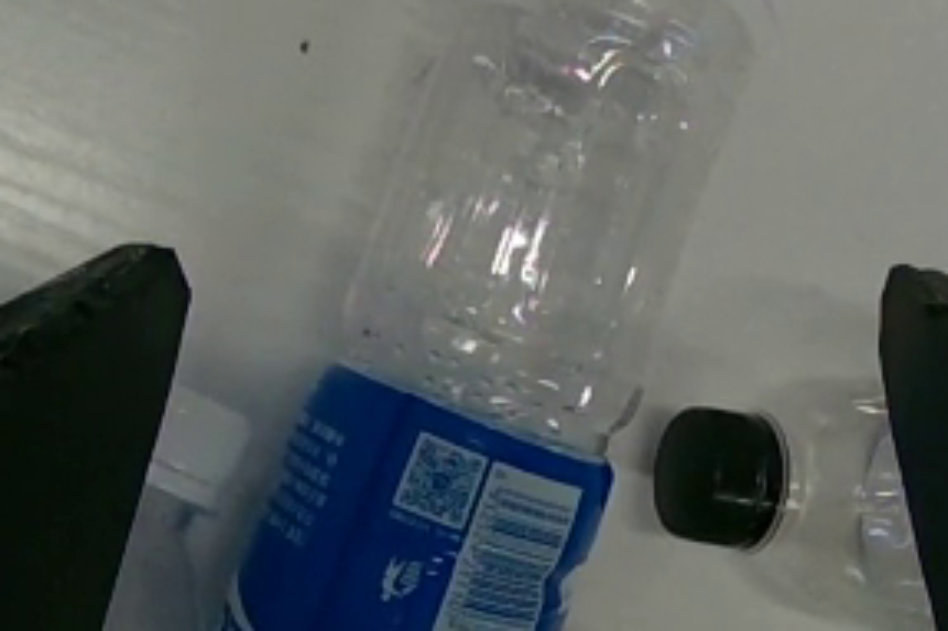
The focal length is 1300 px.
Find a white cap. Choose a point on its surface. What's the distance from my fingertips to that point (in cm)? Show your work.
Where the fingertips would meet: pixel (521, 286), depth ≈ 14.9 cm
White cap: pixel (203, 434), depth ≈ 22.8 cm
Forward = object depth − fingertip depth = 22.8 − 14.9 = 7.9 cm
Right of the fingertips ≈ -5.9 cm
Down from the fingertips ≈ 3.5 cm
Total distance = √(forward² + right² + down²) = √(7.9² + (-5.9)² + 3.5²) = 10.5 cm
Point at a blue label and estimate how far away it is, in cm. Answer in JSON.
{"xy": [394, 616], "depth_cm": 22.5}
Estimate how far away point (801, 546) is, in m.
0.331
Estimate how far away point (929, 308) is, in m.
0.128
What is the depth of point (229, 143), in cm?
27.8
